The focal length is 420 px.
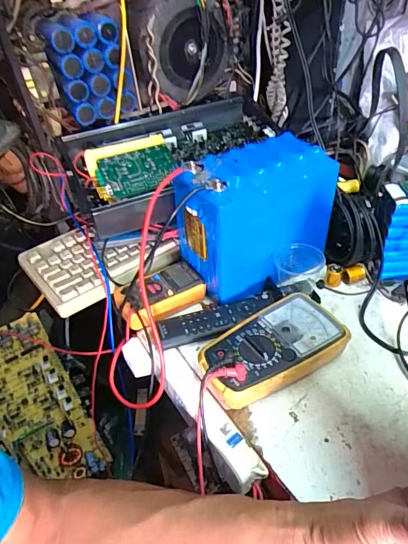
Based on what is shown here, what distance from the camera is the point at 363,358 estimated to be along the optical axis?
0.491 m

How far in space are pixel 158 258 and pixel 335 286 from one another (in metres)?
0.257

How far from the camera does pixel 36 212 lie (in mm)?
754

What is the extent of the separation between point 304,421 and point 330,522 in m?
0.134

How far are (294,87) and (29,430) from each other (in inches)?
28.41

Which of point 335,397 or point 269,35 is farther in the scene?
point 269,35

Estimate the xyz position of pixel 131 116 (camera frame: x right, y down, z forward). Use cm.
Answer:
(-12.9, -27.8, 74.9)

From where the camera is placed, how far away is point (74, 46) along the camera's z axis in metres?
0.641

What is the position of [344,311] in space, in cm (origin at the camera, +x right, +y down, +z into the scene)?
(18.4, 5.2, 54.9)

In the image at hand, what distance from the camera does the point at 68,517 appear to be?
0.385 metres

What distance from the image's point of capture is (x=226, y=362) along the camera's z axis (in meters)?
0.433

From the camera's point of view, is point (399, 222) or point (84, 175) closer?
point (399, 222)

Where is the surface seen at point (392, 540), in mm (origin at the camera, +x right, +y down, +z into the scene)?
(119, 170, 265)

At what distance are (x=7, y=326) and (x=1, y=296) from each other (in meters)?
0.052

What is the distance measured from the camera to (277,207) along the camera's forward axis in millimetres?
503

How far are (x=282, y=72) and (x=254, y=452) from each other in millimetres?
605

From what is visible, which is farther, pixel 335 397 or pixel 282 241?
pixel 282 241

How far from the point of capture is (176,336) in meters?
0.506

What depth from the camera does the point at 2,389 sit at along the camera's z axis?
0.666 m

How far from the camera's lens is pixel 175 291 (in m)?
0.555

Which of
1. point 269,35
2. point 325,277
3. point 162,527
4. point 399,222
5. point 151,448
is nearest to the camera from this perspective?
point 162,527

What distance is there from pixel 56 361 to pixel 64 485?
312 millimetres

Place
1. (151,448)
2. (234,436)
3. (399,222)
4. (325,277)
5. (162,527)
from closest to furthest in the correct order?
(162,527), (234,436), (399,222), (325,277), (151,448)
